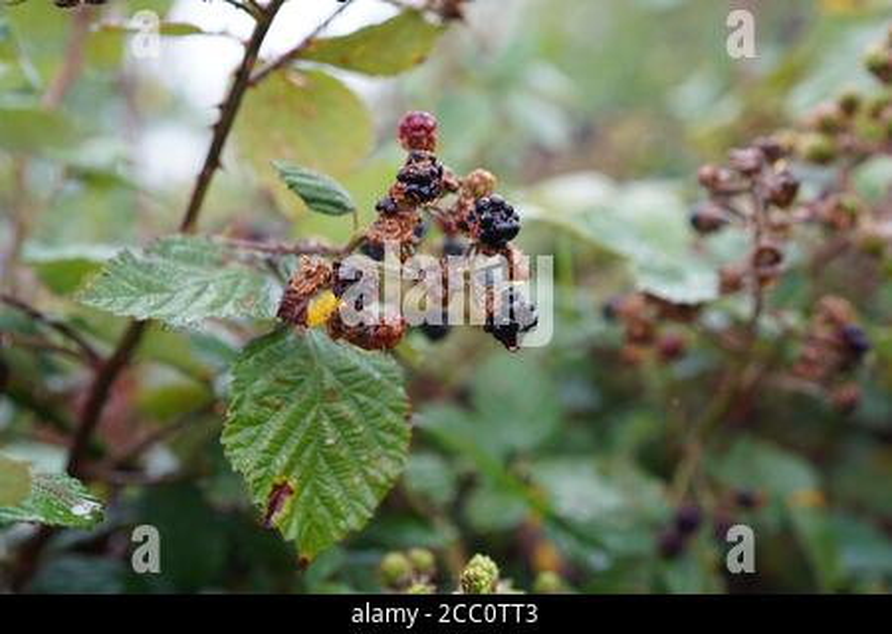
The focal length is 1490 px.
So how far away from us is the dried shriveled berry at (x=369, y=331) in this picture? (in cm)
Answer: Estimated at 39.9 centimetres.
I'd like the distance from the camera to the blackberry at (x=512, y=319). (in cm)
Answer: Approximately 40.5 centimetres.
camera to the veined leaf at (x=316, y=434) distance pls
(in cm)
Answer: 41.2 centimetres from the camera.
